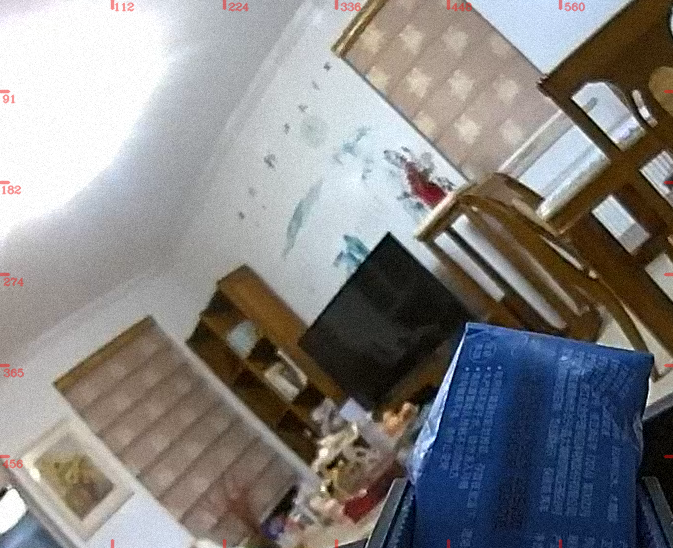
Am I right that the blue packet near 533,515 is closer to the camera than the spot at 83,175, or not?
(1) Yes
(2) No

(1)

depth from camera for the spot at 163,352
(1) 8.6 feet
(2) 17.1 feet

(2)

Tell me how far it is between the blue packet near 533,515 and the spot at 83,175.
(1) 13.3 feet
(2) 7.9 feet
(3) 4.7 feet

(1)

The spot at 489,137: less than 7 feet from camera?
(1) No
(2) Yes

(1)

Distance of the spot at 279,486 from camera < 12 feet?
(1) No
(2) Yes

(1)

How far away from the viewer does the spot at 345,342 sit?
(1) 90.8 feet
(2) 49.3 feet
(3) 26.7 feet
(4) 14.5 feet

(4)

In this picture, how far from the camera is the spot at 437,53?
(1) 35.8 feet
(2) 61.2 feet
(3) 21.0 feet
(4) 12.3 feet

(4)

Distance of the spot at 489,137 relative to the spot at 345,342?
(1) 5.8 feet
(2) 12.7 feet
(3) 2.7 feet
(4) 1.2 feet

(1)

